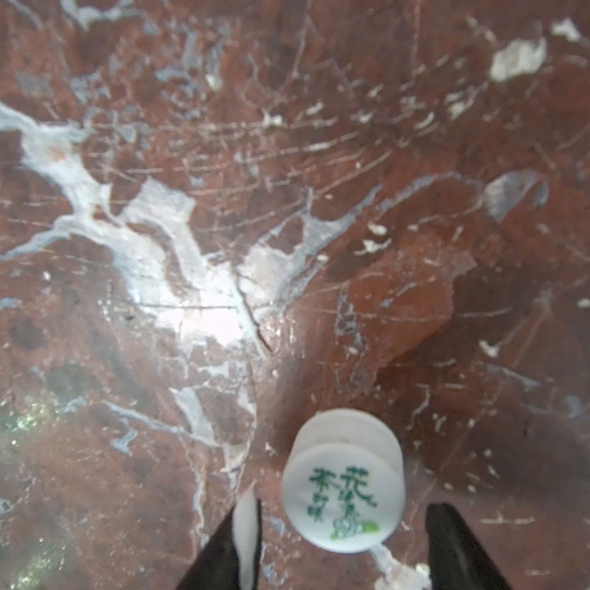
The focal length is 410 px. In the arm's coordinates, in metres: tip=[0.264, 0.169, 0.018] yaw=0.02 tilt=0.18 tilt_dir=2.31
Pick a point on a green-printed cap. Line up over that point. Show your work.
Green-printed cap: at (342, 496)
Going straight down, the gripper lands at: (342, 519)
Gap right in the image: about -0.001 m
Gap up in the image: about 0.006 m
Image right, in the arm's axes = (cos(yaw), sin(yaw)) = (cos(0.02), sin(0.02)) = (1.000, 0.020)
Image up, in the arm's axes = (-sin(yaw), cos(yaw)) = (-0.020, 1.000)
Move = gap right * image right + gap up * image up = -0.001 * (1.000, 0.020) + 0.006 * (-0.020, 1.000) = (-0.001, 0.006) m
Target = tip + move = (0.264, 0.169) + (-0.001, 0.006) = (0.263, 0.175) m
Length of the move = sqrt((-0.001)^2 + 0.006^2) = 0.006 m
Lined up already (within 0.02 m)? 0.006 < 0.02, so yes
